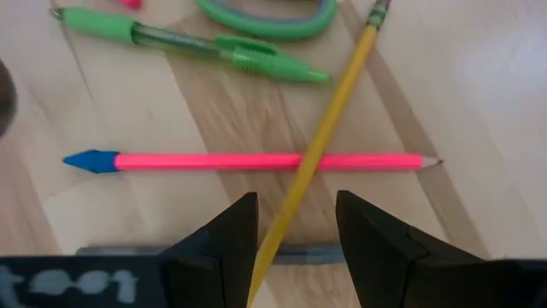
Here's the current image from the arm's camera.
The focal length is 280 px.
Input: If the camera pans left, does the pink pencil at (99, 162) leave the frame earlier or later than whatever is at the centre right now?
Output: later
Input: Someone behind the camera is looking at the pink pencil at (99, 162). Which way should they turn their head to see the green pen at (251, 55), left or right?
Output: right
